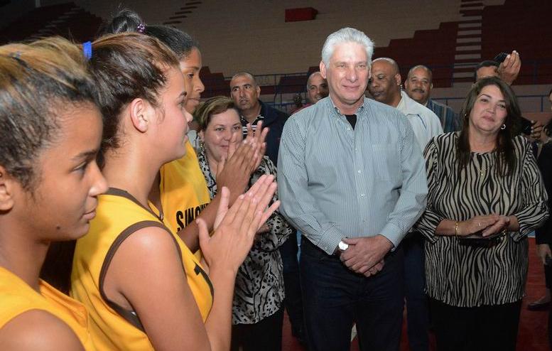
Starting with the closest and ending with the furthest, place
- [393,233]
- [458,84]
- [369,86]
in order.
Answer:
[393,233]
[369,86]
[458,84]

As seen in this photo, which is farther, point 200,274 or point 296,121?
point 296,121

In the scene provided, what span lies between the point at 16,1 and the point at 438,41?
16.4 metres

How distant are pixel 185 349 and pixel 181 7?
745 inches

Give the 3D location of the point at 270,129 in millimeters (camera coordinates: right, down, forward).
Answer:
(-46, -370, 4051)

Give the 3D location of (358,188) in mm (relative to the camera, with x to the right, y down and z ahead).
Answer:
(392, 63, 2387)

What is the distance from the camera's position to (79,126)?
2.76 feet

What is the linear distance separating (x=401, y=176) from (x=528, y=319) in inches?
72.0

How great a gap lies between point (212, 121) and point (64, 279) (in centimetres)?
163

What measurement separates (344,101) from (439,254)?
37.0 inches

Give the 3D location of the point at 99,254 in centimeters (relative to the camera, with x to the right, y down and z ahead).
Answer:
(-36, 16, 103)

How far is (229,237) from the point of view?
4.03 feet

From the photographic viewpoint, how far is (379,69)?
3740 millimetres

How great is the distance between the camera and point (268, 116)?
421cm

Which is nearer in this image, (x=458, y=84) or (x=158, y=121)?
(x=158, y=121)

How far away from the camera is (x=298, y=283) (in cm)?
339

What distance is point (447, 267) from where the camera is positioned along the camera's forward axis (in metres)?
2.58

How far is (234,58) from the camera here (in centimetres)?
1572

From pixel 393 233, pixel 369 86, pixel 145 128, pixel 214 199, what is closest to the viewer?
pixel 145 128

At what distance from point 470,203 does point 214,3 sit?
17.2 metres

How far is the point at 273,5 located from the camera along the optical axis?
17.4 meters

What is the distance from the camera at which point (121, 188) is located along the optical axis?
3.66 feet

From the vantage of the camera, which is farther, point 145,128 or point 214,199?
point 214,199
